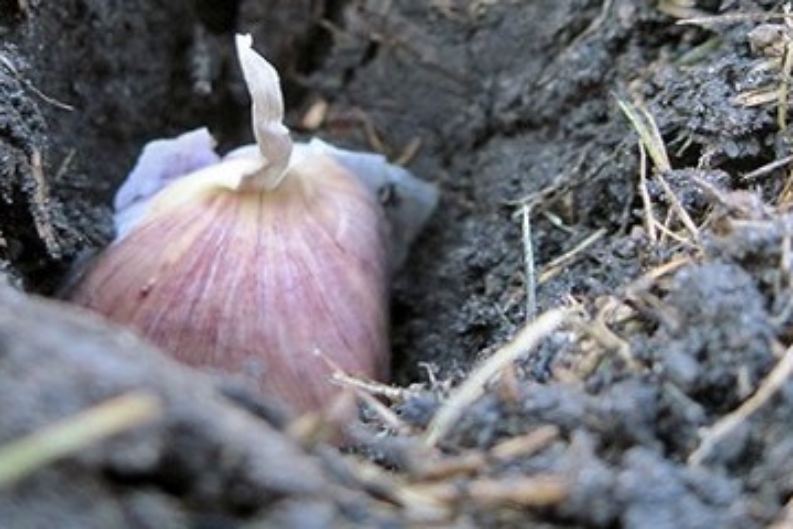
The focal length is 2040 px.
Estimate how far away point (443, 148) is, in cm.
17.1
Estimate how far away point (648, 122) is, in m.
0.147
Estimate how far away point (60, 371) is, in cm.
10.1
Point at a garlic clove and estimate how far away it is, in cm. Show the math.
Position in the image: (258, 252)
Edge pixels: (113, 243), (395, 261)
Size in pixels = √((395 − 113)² + (261 − 243)²) = 283 px
Physical size ≈ 2.0 cm
Depth = focal length × physical size ÷ size in pixels = 2040 × 2.0 ÷ 283 = 14.4 cm
